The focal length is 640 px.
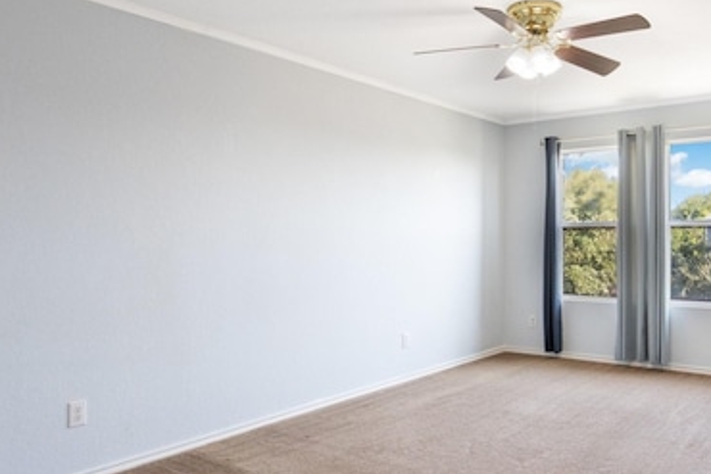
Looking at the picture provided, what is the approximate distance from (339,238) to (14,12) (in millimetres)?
2395

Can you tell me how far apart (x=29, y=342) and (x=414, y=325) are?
303 cm

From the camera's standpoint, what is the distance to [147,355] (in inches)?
146

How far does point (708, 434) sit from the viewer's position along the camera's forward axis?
3.72m

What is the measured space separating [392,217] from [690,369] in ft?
9.89

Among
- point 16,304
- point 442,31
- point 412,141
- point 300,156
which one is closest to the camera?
point 16,304

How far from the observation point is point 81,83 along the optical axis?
3.48 meters

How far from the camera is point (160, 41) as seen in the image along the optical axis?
3805 millimetres

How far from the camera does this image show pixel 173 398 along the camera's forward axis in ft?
12.6

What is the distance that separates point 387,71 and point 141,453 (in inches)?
120

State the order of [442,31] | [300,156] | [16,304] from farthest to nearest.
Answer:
[300,156] > [442,31] > [16,304]

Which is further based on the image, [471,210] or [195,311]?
[471,210]

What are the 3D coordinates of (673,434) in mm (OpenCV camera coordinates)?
(1972, 1230, 3758)

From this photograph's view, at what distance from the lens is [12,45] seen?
10.6 ft

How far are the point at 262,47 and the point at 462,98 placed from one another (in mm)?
2074

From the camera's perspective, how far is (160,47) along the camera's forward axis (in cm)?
380

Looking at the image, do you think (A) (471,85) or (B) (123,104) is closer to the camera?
(B) (123,104)

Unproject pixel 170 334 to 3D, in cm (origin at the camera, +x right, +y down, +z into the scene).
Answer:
(-103, 56, 382)

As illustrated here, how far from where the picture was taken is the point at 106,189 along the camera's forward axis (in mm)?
3562

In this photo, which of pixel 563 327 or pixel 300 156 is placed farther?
pixel 563 327

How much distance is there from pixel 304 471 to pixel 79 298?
4.73ft

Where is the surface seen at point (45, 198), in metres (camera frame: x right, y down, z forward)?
(-1.47, -0.18, 3.33)

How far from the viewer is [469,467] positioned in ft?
11.1
